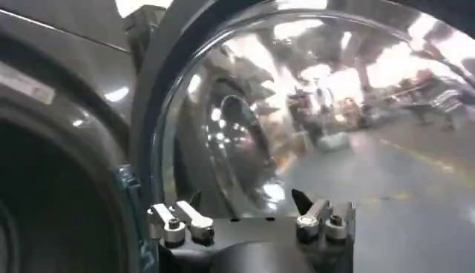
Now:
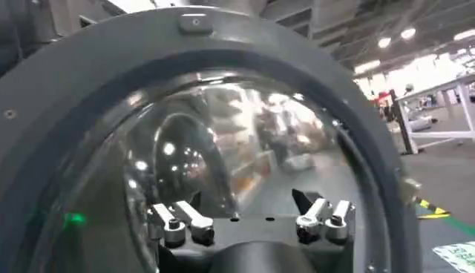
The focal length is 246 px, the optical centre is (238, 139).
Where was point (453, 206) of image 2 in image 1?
out of view
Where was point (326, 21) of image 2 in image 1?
out of view
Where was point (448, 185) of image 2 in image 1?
out of view
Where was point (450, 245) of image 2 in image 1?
out of view
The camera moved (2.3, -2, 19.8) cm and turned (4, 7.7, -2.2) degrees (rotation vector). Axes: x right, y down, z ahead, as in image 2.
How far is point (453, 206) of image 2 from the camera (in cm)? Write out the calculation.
In image 1: out of view, so can't triangulate
Depth ≈ 155.9 cm
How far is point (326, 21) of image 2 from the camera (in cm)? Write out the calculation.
In image 1: out of view, so can't triangulate
Depth ≈ 659.7 cm
